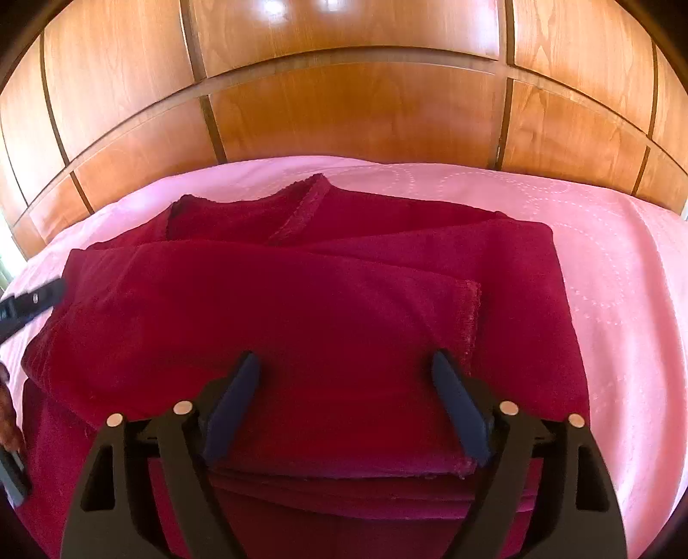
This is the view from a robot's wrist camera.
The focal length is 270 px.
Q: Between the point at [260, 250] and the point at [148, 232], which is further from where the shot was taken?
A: the point at [148, 232]
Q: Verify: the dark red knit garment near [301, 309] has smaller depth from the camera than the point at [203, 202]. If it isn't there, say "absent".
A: yes
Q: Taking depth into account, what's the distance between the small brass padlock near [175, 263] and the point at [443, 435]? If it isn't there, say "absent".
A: absent
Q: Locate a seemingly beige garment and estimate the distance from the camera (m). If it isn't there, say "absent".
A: absent
